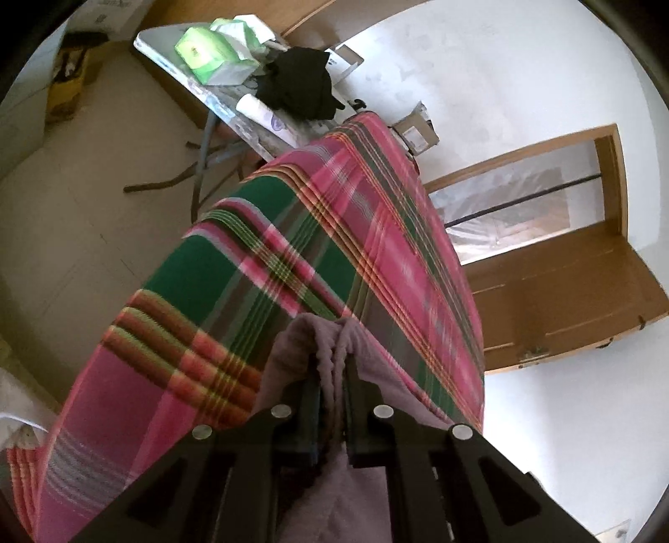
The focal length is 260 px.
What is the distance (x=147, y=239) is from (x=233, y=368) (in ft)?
2.639

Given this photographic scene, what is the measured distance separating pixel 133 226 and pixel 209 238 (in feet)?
2.586

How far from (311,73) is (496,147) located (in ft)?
3.872

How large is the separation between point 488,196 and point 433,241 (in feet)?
4.930

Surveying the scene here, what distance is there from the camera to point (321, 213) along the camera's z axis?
0.193 metres

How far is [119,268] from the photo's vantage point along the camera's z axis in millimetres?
573

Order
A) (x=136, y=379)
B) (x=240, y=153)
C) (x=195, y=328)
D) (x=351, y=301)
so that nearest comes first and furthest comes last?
(x=136, y=379) < (x=195, y=328) < (x=351, y=301) < (x=240, y=153)

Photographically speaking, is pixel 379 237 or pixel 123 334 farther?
pixel 379 237

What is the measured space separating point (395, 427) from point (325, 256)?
133 mm

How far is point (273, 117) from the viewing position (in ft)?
1.100

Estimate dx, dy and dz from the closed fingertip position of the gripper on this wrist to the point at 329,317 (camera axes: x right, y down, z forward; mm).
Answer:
(-1, -18, 39)

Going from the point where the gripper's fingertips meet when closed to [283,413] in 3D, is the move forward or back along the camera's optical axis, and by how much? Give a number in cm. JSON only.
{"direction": "back", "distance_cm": 5.3}

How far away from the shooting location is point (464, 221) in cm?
169.7

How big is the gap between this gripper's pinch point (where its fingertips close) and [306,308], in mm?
38

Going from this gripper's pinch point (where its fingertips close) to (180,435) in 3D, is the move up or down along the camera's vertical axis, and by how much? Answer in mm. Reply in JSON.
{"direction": "down", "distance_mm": 24}

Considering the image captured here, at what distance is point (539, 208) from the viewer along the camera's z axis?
1358 mm

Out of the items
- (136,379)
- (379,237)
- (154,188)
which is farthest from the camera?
(154,188)

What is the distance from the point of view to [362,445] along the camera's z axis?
0.070 m

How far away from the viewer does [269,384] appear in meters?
0.114

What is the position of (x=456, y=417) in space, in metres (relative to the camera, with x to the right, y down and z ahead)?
(0.209, 0.208, 0.354)

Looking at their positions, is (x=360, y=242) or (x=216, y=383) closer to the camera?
(x=216, y=383)

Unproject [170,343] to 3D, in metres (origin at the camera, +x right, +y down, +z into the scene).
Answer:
(-0.066, 0.021, 0.089)

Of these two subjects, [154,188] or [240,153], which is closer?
[240,153]

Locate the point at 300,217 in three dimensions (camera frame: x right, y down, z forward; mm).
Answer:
(-21, -51, 171)

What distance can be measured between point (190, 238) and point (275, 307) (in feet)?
0.193

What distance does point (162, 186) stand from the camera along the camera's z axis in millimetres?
659

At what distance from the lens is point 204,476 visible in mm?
50
